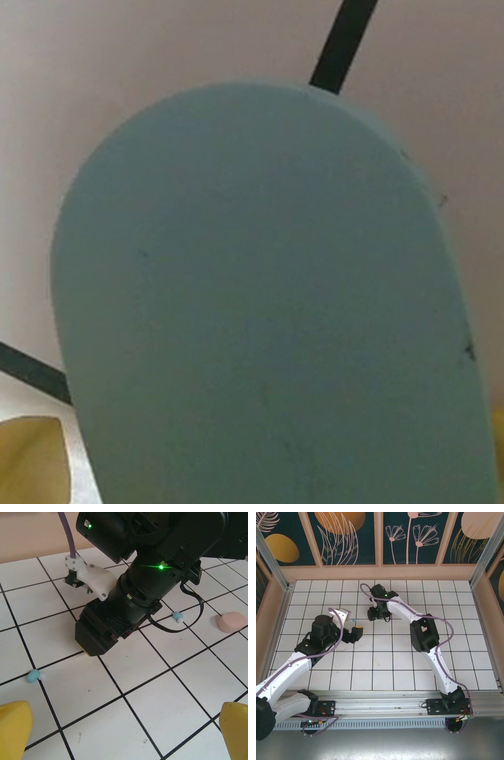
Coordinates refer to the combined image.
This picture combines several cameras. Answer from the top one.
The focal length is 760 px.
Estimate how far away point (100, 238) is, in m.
0.078
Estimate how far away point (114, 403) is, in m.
0.081
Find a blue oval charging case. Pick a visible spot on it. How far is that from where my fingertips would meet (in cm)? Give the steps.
Where the fingertips would meet: at (263, 452), depth ≈ 9.3 cm
Blue oval charging case: at (278, 365), depth ≈ 7.5 cm
Forward = object depth − fingertip depth = 7.5 − 9.3 = -1.8 cm
Right of the fingertips ≈ 0.1 cm
Down from the fingertips ≈ -1.5 cm
Straight-line distance = √(forward² + right² + down²) = √((-1.8)² + 0.1² + (-1.5)²) = 2.3 cm
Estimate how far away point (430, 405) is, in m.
0.074
